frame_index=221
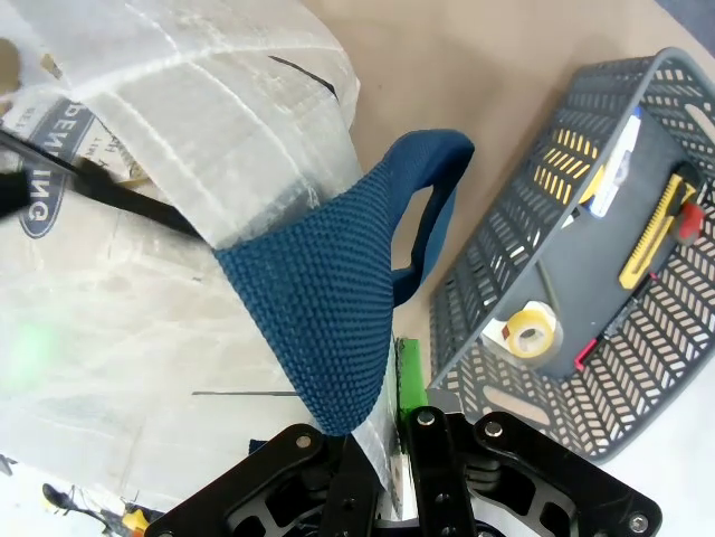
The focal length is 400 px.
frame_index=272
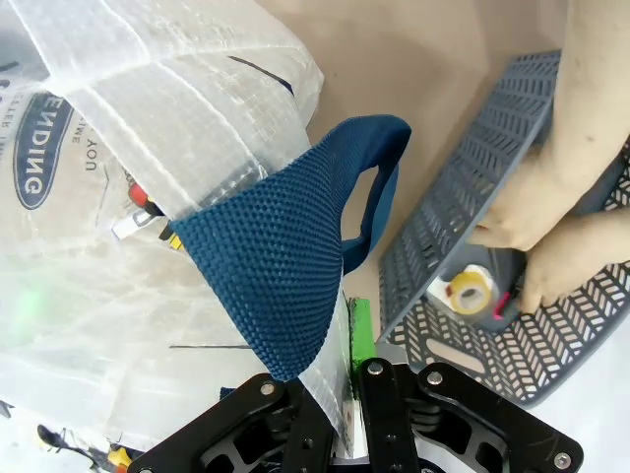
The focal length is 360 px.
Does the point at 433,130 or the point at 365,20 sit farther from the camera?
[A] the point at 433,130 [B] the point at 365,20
A
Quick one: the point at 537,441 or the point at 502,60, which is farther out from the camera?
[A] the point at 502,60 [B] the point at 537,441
A
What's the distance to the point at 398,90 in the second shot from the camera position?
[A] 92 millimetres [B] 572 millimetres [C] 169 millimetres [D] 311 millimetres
D
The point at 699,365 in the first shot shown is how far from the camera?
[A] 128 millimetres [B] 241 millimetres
B
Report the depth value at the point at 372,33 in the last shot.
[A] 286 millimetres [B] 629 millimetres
A
